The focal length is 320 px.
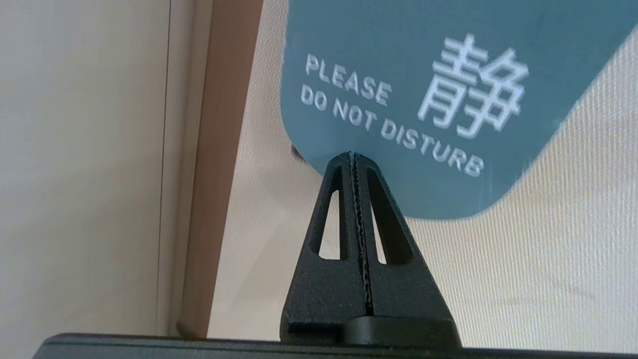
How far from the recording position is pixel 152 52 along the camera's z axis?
1.409 feet

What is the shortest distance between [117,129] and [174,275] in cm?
38.1

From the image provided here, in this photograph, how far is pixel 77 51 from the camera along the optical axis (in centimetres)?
36.6

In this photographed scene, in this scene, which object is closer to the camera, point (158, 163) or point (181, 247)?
point (158, 163)

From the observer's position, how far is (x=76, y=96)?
1.275ft

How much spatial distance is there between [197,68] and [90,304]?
0.446 metres

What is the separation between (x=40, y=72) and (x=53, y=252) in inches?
10.15

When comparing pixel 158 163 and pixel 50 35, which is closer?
pixel 50 35

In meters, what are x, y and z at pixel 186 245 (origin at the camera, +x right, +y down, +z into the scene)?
(-0.285, 0.141, 0.687)

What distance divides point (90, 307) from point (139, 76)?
41.6 centimetres

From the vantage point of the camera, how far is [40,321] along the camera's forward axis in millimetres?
494

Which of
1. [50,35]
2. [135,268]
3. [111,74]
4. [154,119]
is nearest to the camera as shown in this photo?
[50,35]

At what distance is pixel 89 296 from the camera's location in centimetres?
54.4

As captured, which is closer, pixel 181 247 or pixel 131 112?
pixel 131 112

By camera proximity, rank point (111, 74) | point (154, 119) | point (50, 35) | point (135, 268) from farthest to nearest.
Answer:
point (135, 268) > point (154, 119) > point (111, 74) > point (50, 35)

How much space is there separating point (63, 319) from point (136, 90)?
15.73 inches

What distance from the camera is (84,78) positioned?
0.386 m

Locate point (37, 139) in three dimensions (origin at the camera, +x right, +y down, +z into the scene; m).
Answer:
(-0.333, -0.046, 0.378)

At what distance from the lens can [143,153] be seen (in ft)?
1.636

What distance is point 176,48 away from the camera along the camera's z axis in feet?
1.478

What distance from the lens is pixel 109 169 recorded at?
46.6cm

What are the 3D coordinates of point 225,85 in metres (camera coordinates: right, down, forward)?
(-0.151, -0.151, 0.517)

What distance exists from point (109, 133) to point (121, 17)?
0.154 meters
